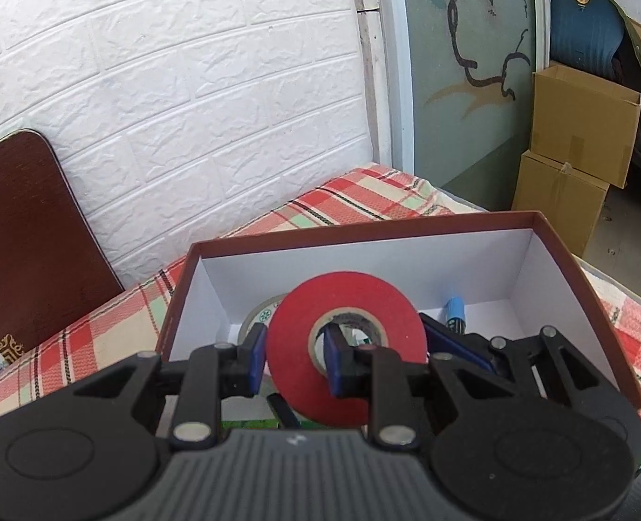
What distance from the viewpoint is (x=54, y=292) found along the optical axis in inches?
12.77

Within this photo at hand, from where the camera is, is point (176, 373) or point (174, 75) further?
point (174, 75)

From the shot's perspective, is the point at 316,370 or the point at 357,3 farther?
the point at 357,3

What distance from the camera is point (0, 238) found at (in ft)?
0.84

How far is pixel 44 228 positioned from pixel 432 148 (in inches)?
28.68

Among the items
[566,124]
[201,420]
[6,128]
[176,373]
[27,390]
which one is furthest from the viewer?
[566,124]

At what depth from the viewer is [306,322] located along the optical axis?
5.87 inches

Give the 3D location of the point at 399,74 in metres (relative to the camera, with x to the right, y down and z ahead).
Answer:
(0.142, -0.318, 0.528)

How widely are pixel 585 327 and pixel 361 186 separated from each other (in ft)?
1.18

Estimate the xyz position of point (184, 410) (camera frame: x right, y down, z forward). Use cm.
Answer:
(-2.9, 3.3, 6.6)

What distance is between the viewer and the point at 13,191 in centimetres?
25.1

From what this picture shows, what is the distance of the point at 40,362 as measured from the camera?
295 mm

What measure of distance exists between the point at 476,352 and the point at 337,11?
1.700 ft

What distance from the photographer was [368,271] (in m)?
0.28

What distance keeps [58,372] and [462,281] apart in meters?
0.42

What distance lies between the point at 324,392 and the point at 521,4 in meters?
1.27

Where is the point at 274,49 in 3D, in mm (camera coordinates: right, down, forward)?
(-58, -285, 407)

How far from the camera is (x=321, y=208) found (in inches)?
18.05

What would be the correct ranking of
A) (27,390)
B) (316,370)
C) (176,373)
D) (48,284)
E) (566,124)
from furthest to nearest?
(566,124) → (48,284) → (27,390) → (316,370) → (176,373)

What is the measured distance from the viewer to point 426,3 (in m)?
0.51

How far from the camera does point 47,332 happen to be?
1.089 feet

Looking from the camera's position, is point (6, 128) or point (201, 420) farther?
point (6, 128)

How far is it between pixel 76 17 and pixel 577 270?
0.51m
